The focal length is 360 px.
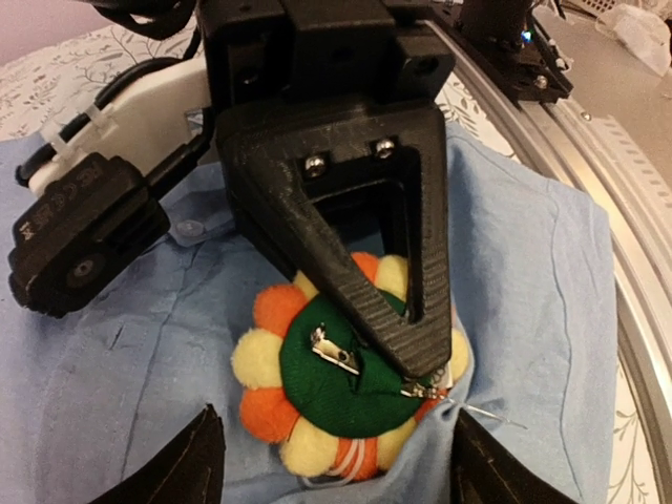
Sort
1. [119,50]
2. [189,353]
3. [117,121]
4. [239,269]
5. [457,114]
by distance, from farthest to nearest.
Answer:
[119,50], [457,114], [239,269], [189,353], [117,121]

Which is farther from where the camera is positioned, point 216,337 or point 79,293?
point 216,337

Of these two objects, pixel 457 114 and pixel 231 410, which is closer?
pixel 231 410

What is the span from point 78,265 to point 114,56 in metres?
0.291

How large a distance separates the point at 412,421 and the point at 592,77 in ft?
1.295

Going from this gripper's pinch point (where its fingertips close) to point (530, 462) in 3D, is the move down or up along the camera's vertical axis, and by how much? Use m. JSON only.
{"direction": "down", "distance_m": 0.023}

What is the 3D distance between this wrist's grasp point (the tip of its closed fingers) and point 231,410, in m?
0.033

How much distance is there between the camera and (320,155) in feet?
0.288

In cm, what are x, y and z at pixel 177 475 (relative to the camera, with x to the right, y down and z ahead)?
(-3.3, 4.9, 6.1)

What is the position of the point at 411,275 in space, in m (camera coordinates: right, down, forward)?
(0.021, 0.008, 0.096)

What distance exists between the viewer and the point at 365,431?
0.267 feet

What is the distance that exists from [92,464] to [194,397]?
0.049m

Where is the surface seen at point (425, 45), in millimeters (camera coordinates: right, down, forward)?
(25, -54, 84)

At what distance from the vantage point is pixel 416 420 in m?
0.086

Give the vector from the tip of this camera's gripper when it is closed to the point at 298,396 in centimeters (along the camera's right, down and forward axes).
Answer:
(-0.9, -1.6, -1.2)

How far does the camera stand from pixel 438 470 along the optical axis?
0.079 m

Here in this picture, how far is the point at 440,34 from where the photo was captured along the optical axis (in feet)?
0.949

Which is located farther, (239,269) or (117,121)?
(239,269)

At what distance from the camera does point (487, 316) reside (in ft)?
0.375

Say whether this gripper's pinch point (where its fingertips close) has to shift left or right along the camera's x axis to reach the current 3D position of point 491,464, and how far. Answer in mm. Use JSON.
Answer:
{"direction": "right", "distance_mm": 34}

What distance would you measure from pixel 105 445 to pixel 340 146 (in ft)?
0.408

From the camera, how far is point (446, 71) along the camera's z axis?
0.297 feet

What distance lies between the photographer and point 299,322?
0.087m

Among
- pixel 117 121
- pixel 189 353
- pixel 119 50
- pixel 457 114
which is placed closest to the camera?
pixel 117 121

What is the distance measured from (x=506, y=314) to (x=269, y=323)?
8.1cm

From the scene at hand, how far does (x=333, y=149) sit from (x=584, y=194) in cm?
15.4

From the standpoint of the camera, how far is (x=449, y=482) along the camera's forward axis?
0.080 metres
